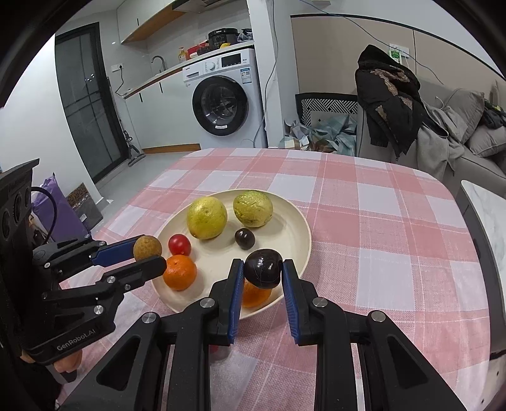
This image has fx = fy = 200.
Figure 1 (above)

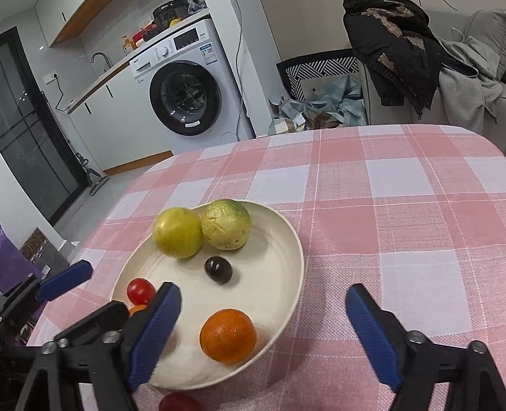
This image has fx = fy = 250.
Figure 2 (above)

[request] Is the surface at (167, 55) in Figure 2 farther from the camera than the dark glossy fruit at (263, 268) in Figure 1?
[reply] yes
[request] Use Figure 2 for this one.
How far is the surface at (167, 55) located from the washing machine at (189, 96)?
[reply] about 16.3 inches
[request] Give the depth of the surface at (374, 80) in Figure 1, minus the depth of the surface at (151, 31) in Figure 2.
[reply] -21.9 inches
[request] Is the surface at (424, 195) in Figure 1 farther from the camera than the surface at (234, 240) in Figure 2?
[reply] yes
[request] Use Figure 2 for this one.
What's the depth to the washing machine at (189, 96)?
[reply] about 59.4 inches
